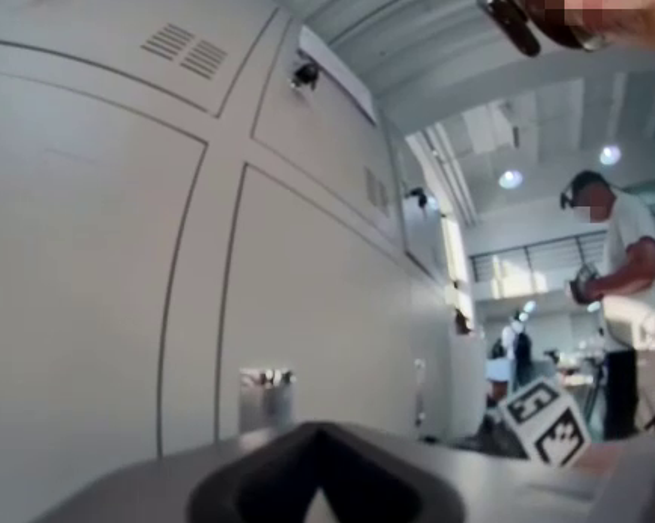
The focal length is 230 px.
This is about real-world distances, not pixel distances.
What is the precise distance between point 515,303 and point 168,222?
6557 millimetres

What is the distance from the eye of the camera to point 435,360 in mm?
407

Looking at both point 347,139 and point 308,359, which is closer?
point 308,359

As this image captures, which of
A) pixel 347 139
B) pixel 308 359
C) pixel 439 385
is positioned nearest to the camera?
pixel 308 359

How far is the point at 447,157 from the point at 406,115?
3990mm

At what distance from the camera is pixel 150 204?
0.105 meters

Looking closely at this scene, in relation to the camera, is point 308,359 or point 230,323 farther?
point 308,359

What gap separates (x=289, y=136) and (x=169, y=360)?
0.219 metres

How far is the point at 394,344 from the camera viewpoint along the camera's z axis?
0.908 feet

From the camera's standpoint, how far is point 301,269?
0.595 feet

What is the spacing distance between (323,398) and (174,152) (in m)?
0.206

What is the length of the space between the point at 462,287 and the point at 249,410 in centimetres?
621.1

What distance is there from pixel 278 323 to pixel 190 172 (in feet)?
0.375

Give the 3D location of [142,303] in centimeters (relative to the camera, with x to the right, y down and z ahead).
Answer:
(-8.9, 1.7, 8.9)

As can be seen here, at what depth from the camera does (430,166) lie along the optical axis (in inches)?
184.39

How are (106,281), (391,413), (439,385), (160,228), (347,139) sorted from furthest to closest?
(439,385)
(347,139)
(391,413)
(160,228)
(106,281)

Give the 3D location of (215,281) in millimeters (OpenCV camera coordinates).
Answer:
(-65, 10, 123)

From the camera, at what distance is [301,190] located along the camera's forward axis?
209 millimetres

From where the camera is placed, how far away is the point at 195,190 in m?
0.129

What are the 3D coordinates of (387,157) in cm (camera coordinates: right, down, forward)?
(12.0, -21.4, 45.4)

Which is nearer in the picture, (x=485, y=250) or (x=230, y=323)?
(x=230, y=323)

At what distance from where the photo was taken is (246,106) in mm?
184

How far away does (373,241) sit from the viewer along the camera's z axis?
0.296 metres
